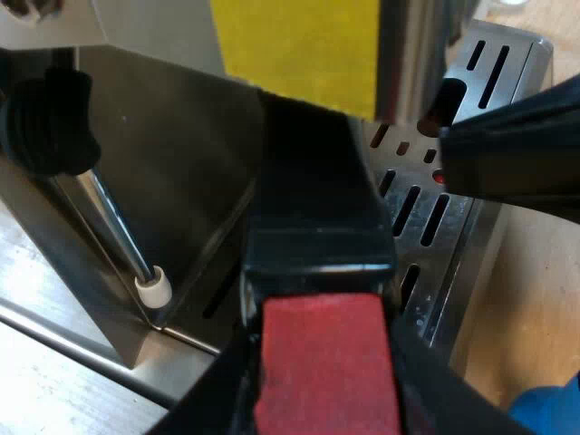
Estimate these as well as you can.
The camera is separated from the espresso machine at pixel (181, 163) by 23.2 cm.
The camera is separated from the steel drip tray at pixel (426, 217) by 28.3 cm.
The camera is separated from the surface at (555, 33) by 47.0 cm.
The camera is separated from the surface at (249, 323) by 9.1 cm.
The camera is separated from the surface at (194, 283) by 26.4 cm.
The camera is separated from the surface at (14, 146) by 14.4 cm.
